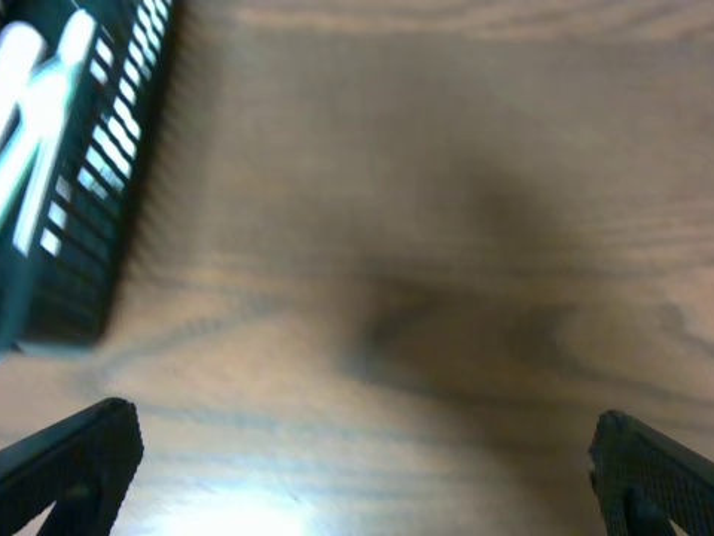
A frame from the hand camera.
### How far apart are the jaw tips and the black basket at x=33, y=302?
0.171 metres

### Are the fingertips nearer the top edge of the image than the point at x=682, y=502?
yes

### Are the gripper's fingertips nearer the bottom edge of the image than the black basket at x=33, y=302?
yes

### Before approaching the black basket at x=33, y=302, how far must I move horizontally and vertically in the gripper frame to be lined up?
0.136 metres left, 0.025 metres down

